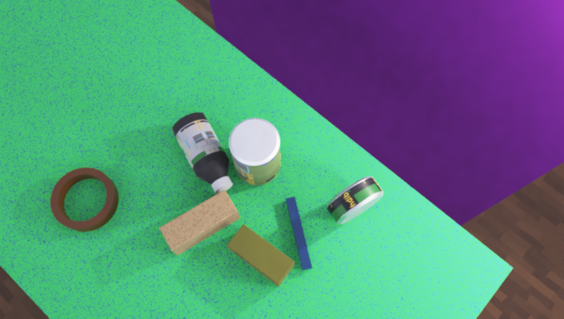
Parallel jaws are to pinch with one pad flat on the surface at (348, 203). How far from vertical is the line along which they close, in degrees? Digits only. 28
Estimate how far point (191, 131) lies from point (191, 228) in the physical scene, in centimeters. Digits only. 15.2
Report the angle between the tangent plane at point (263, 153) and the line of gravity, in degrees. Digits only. 90
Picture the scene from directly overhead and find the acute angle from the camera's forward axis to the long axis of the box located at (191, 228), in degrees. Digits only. 59
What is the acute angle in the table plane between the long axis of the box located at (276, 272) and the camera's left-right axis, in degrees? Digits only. 36
